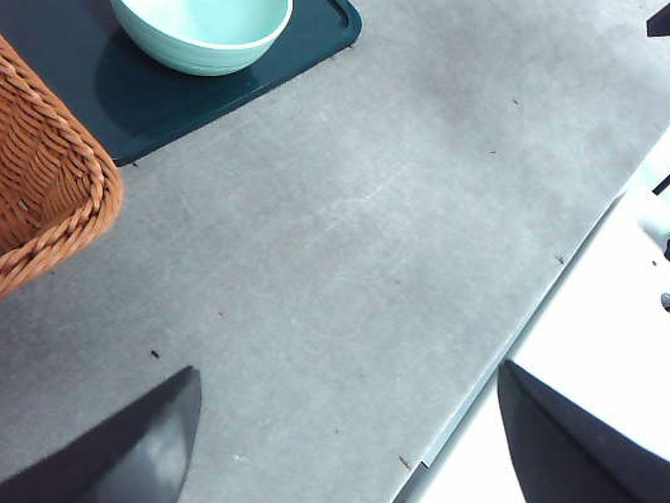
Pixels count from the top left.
Check: the spot at pixel x=55, y=199 nearer than 8 inches to camera? Yes or no? no
Tell me the distance from the viewpoint to the bare grey table at x=355, y=228. (Unit: inches) Roughly is fine. Tell me briefly. About 16 inches from the camera.
what is distance of the spot at pixel x=416, y=362 to the camera
(Unit: inches) Roughly is fine. Answer in a sentence. The depth is 15 inches.
How far away from the viewer does the spot at pixel x=107, y=360 sit in inches? Roughly is fine. Tell me briefly. Depth: 12 inches.
What's the length of the vector from the spot at pixel x=527, y=207 to the bare grey table at x=355, y=228 in inches? Roughly is fine. Tell me briefly. ~7 inches
